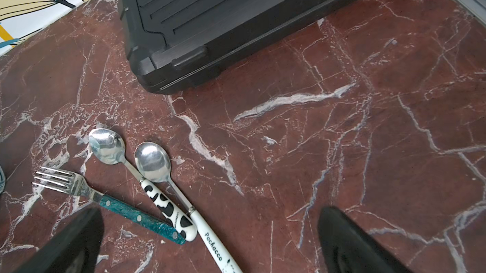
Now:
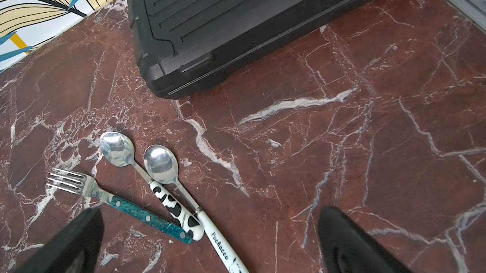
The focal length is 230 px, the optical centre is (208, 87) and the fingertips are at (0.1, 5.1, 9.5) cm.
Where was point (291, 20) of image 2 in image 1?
[289, 13]
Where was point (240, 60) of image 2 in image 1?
[235, 54]
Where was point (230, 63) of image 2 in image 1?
[224, 58]
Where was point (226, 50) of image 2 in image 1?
[221, 43]
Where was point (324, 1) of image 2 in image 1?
out of view
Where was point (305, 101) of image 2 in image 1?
[302, 97]
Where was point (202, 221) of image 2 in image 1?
[195, 221]
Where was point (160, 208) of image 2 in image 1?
[152, 208]
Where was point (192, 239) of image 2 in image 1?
[185, 239]
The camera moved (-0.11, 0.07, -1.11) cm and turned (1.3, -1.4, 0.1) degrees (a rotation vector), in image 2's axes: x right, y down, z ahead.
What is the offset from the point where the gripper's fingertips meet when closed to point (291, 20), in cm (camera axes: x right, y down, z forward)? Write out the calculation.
In image 1: (289, 13)
Lens distortion: small
Without the rotation = (289, 13) rotated by (-1.3, 1.4, -0.1) degrees = (295, 18)
Parallax in x = 295 - 291 = 4 px, too small to triangulate
Depth by eye ~ 24.3 cm
Right of the camera ~ 8.8 cm
Down from the camera ~ -6.6 cm
From the fingertips = (right, down, depth) - fingertips = (8.8, -6.6, 24.3) - (0.1, 5.1, 9.5) = (8.7, -11.7, 14.8) cm
Would closing now pinch that exact spot? no
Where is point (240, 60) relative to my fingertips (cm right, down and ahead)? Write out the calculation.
In image 1: (235, 54)
Lens distortion: small
Without the rotation = (235, 54) rotated by (-1.3, 1.4, -0.1) degrees = (241, 59)
Parallax in x = 241 - 240 = 1 px, too small to triangulate
Depth by eye ~ 26.5 cm
Right of the camera ~ 3.7 cm
Down from the camera ~ -2.9 cm
From the fingertips = (right, down, depth) - fingertips = (3.7, -2.9, 26.5) - (0.1, 5.1, 9.5) = (3.6, -8.0, 17.0) cm
Would closing now pinch that exact spot? no
